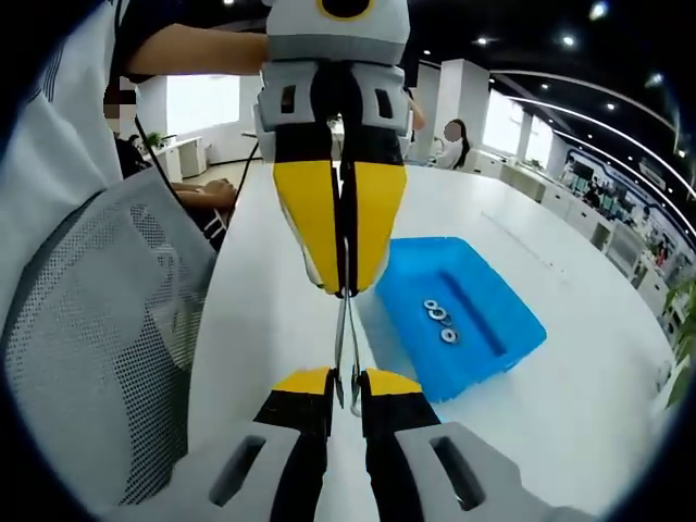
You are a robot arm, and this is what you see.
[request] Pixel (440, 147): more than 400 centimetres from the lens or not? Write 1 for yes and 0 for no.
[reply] 0
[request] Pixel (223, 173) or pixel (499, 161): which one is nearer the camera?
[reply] Pixel (499, 161), I think.
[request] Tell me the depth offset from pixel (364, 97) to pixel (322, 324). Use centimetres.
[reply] 13 centimetres, approximately.
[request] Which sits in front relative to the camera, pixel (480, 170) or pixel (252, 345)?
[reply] Pixel (252, 345) is nearer the lens.
